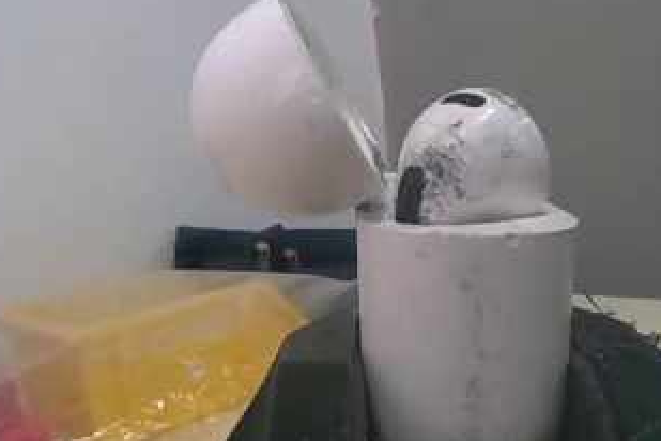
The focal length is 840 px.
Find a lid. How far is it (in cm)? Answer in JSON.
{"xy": [283, 138], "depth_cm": 7.6}
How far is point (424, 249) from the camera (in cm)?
7.4
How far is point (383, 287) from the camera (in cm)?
7.7
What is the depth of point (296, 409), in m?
0.073
